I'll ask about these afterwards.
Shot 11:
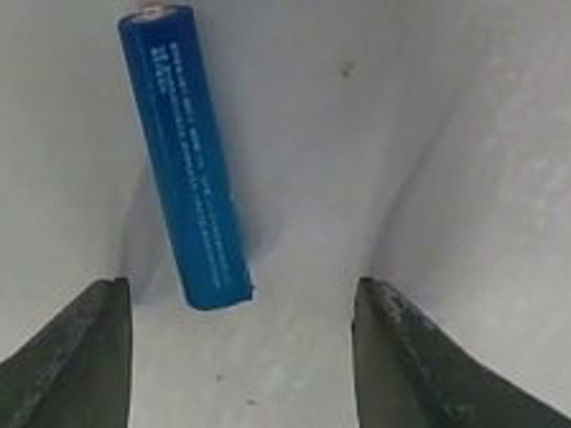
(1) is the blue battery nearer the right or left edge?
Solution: left
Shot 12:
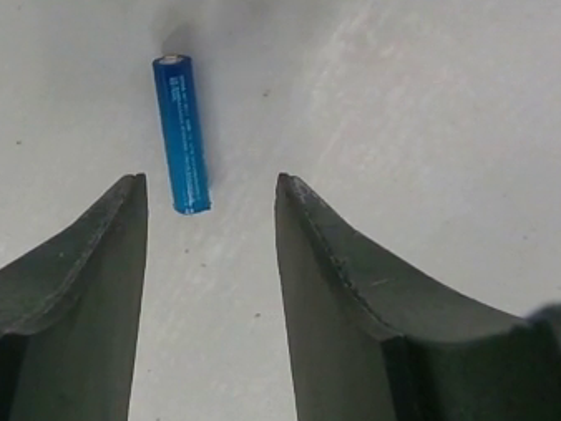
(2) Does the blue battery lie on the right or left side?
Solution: left
